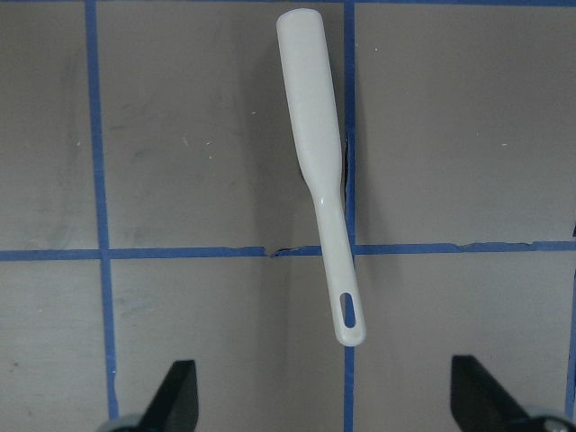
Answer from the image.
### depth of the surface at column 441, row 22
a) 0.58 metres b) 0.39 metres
b

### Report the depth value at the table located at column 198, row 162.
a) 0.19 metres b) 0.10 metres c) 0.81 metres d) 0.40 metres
d

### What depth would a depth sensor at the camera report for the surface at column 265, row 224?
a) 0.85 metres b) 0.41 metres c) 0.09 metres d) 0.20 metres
b

